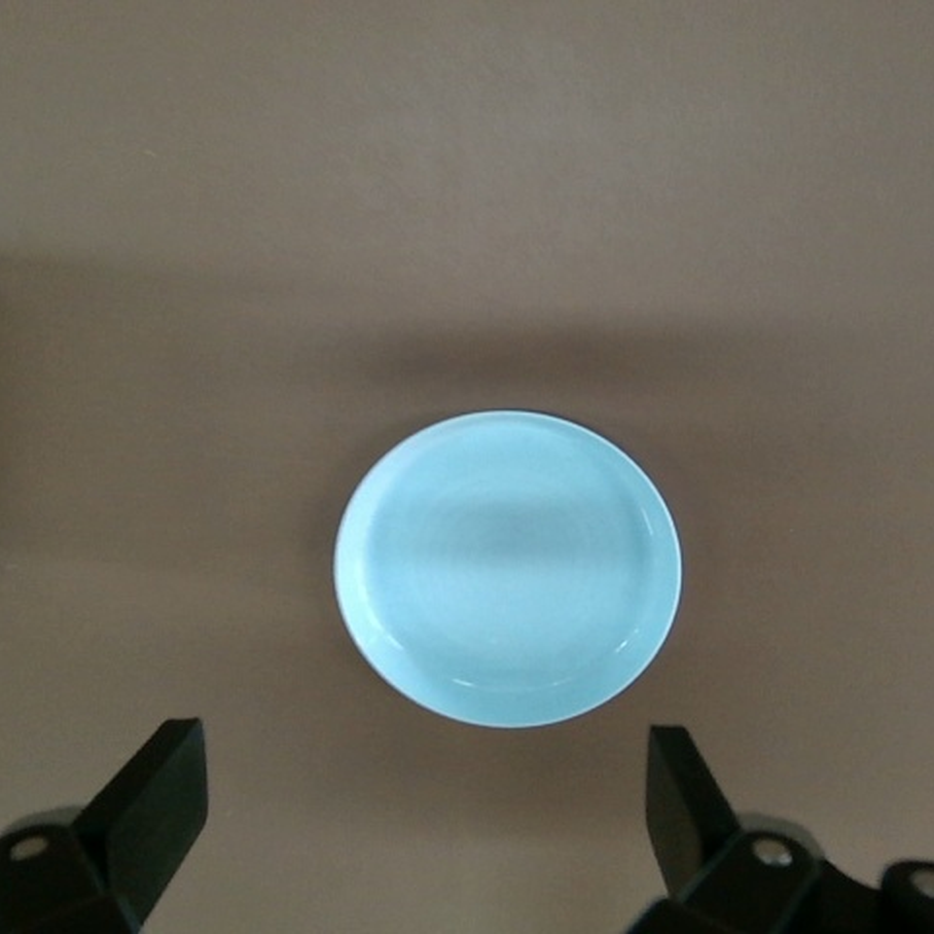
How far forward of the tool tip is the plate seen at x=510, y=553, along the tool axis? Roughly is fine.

254 millimeters

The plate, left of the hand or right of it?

right

